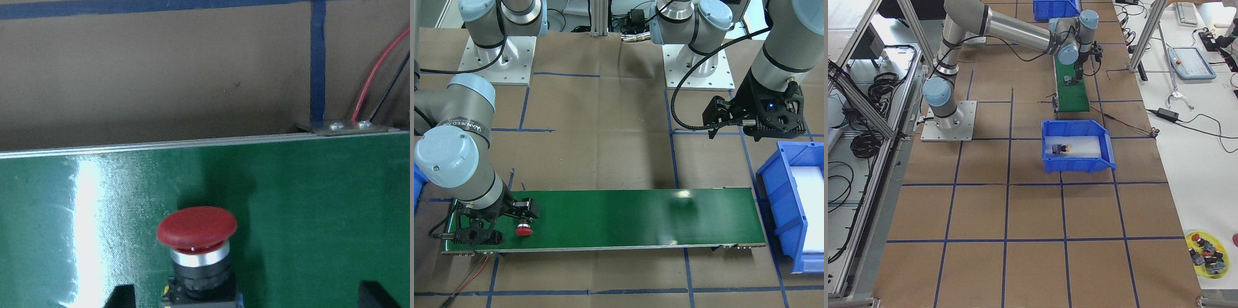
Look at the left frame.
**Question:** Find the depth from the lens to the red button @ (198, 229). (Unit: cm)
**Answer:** 17.3 centimetres

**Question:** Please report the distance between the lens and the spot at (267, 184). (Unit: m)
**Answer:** 0.194 metres

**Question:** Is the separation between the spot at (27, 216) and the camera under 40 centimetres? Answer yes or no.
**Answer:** yes

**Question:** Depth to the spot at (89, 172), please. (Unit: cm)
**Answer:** 20.0 centimetres

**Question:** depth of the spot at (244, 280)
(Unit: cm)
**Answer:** 20.3 centimetres

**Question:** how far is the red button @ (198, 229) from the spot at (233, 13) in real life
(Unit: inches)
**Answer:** 6.0 inches

